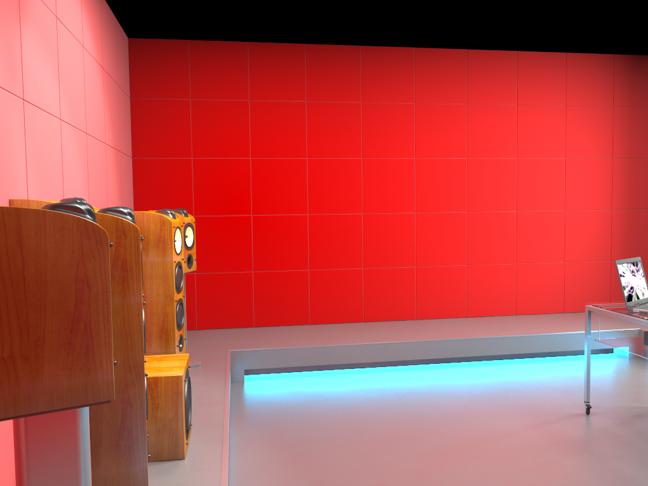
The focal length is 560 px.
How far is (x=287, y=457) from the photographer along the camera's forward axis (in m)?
2.93

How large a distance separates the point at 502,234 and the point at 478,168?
669mm

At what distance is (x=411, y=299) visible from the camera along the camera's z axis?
206 inches

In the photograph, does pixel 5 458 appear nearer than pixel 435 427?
Yes

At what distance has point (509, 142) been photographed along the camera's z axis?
5.29 metres

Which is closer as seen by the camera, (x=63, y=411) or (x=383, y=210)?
(x=63, y=411)

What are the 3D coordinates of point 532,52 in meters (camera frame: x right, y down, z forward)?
(1.96, -1.79, 5.28)

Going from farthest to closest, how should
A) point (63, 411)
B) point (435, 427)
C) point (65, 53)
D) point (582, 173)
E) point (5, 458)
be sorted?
point (582, 173), point (435, 427), point (65, 53), point (5, 458), point (63, 411)

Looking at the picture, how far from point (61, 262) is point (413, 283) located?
4.34m

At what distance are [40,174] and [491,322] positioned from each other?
3938 millimetres

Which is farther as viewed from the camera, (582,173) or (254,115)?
(582,173)

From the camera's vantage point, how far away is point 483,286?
5328mm

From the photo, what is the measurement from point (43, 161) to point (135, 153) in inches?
90.6

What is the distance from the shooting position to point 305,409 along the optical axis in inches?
143

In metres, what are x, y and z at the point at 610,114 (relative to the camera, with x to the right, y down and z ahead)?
(2.78, -1.25, 5.44)

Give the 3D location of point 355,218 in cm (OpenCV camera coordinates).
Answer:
(29, -23, 510)

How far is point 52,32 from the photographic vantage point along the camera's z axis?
269 cm

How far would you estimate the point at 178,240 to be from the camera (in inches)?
125

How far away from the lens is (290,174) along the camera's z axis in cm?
498

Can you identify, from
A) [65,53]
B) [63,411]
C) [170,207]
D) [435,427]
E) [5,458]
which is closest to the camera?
[63,411]

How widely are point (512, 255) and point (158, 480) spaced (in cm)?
410

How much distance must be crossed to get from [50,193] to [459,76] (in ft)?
12.5

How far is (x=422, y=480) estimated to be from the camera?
2.65m
